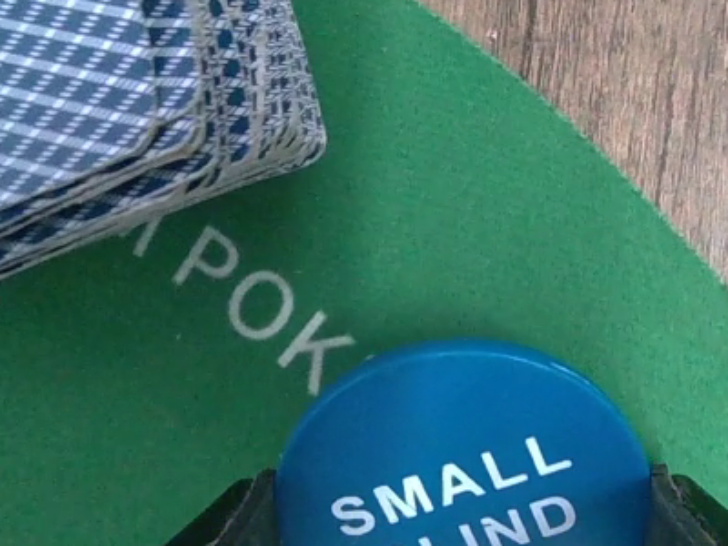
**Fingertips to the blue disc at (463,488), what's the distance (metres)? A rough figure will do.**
I estimate 0.01 metres.

